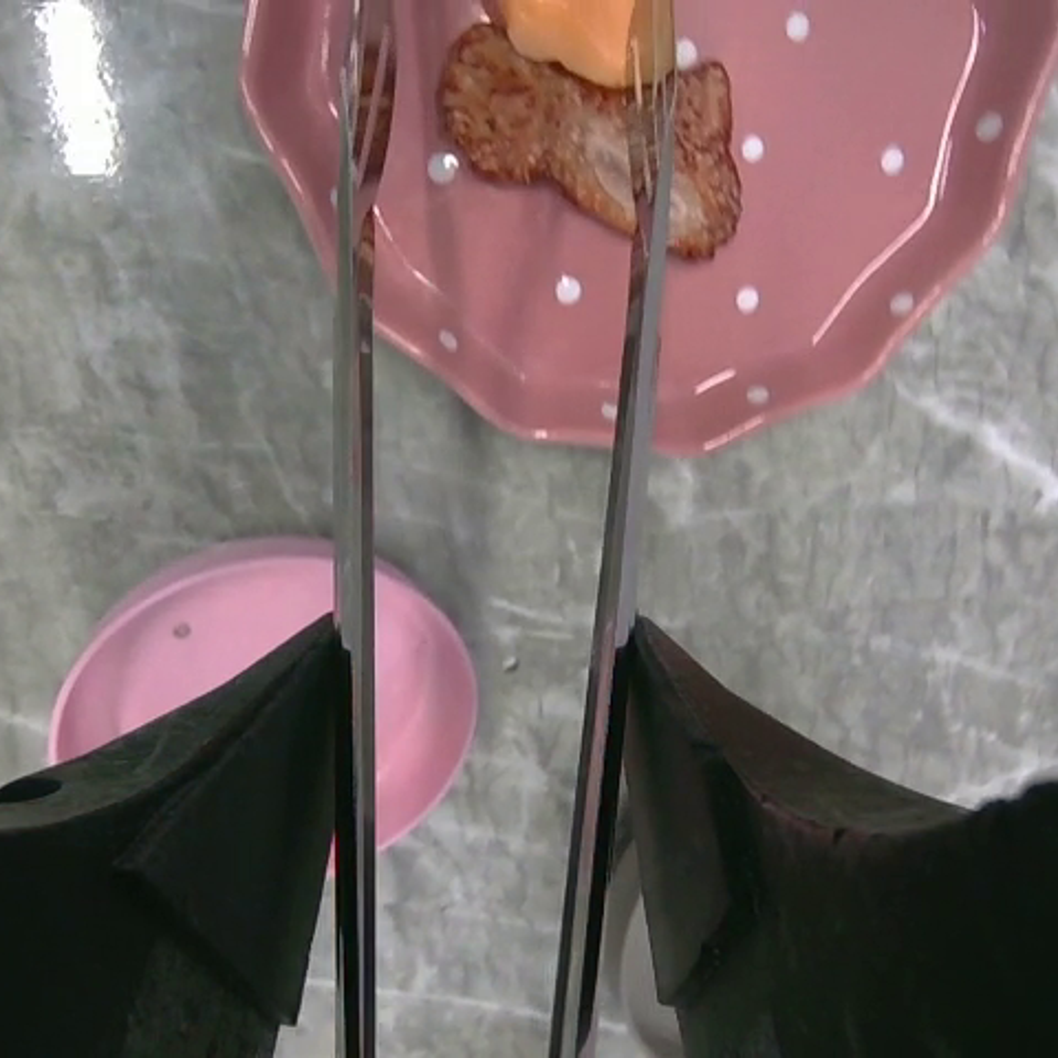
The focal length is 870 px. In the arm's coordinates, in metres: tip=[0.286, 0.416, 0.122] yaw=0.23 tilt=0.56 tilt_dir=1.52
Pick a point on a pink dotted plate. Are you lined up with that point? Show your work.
Pink dotted plate: at (882, 111)
Spot straight below the gripper: (435, 468)
Offset right in the picture ~ 0.118 m
Offset up in the picture ~ 0.093 m
Picture right, in the arm's axes = (cos(yaw), sin(yaw)) = (cos(0.23), sin(0.23)) = (0.974, 0.228)
Picture up, in the arm's axes = (-sin(yaw), cos(yaw)) = (-0.228, 0.974)
Move = offset right * picture right + offset up * picture up = 0.118 * (0.974, 0.228) + 0.093 * (-0.228, 0.974) = (0.094, 0.117) m
New position = tip + move = (0.286, 0.416) + (0.094, 0.117) = (0.380, 0.533) m
Distance to move = sqrt(0.094**2 + 0.117**2) = 0.150 m
Lined up (within 0.02 m)? 0.150 >= 0.02, so no
